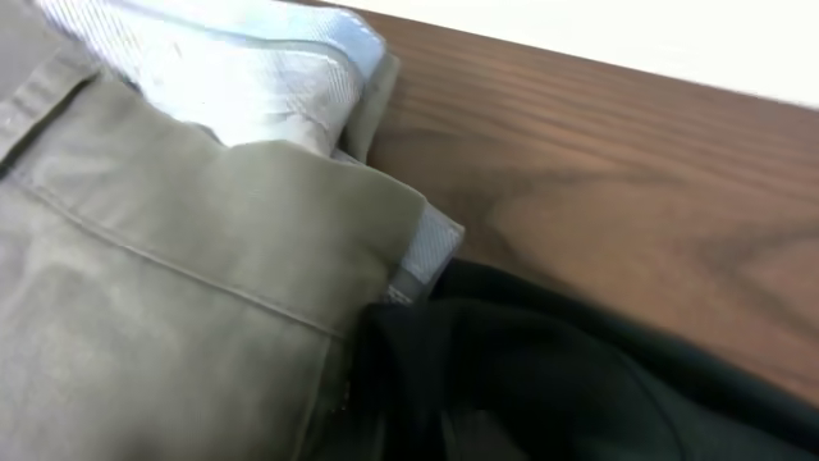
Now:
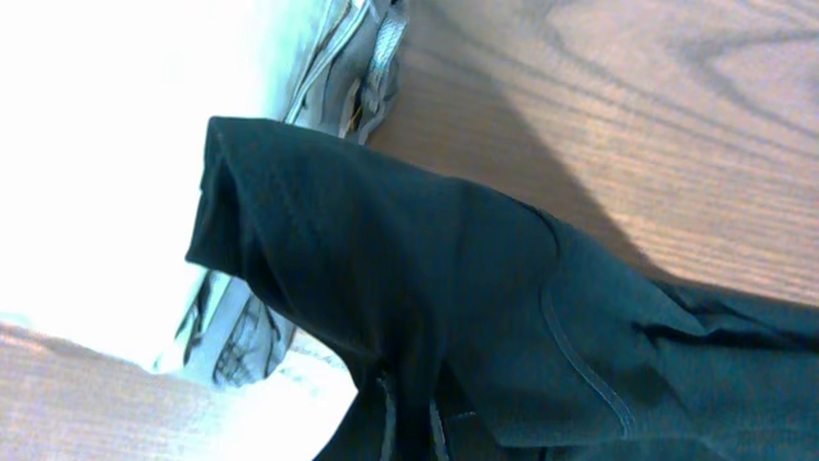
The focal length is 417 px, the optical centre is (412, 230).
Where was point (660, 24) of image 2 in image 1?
[658, 220]
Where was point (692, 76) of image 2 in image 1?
[724, 294]
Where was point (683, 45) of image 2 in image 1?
[698, 249]
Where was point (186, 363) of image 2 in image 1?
out of view
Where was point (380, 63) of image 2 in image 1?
moved
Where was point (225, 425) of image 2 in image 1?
out of view
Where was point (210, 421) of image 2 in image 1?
out of view
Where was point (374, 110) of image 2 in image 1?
moved
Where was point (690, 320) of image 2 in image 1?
out of view
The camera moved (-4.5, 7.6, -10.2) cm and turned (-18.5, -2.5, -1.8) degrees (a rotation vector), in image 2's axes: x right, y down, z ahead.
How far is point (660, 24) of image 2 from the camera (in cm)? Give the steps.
In image 1: (658, 220)
Lens distortion: small
With the camera's turn undone = (658, 220) rotated by (18.5, 2.5, 1.8) degrees = (702, 86)
Disparity in y = 86 - 24 = 62 px
Pixels from centre = 86 - 230 = -144 px
Depth = (focal length · move down - pixels from centre · move ahead) / disparity = (417 · 7.6 - (-144) · (-10.2)) / 62 = (3169.2 - 1468.8) / 62 = 1700.4 / 62 = 27.4 cm
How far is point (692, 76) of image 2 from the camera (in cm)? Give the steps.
In image 1: (724, 294)
Lens distortion: small
With the camera's turn undone = (724, 294) rotated by (18.5, 2.5, 1.8) degrees = (753, 169)
Disparity in y = 169 - 76 = 93 px
Pixels from centre = 169 - 230 = -61 px
Depth = (focal length · move down - pixels from centre · move ahead) / disparity = (417 · 7.6 - (-61) · (-10.2)) / 93 = (3169.2 - 622.2) / 93 = 2547 / 93 = 27.4 cm
